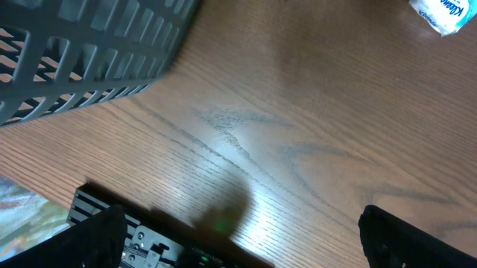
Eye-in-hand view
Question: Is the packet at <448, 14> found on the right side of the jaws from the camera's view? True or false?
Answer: true

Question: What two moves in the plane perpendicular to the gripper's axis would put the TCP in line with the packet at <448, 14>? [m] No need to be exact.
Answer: 0.20 metres right; 0.07 metres up

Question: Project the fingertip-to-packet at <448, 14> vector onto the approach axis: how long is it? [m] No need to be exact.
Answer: around 0.19 metres

